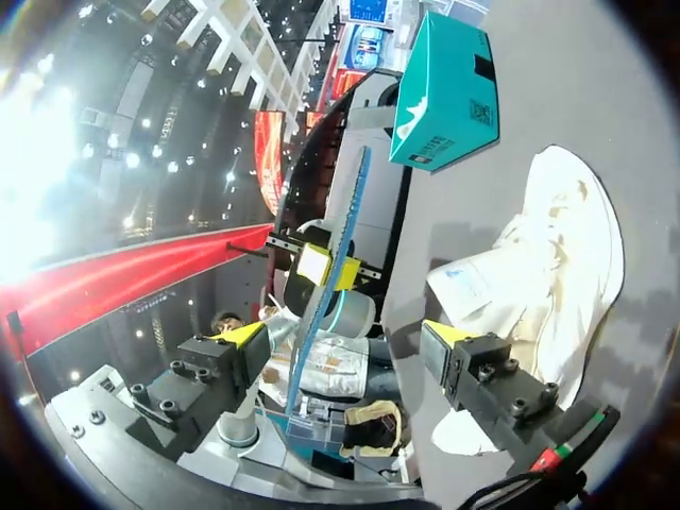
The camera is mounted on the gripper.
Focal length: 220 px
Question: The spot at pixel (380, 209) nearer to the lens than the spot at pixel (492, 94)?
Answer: no

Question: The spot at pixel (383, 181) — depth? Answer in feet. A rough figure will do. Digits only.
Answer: 8

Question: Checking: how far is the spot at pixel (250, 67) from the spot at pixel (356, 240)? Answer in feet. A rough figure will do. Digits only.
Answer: 17

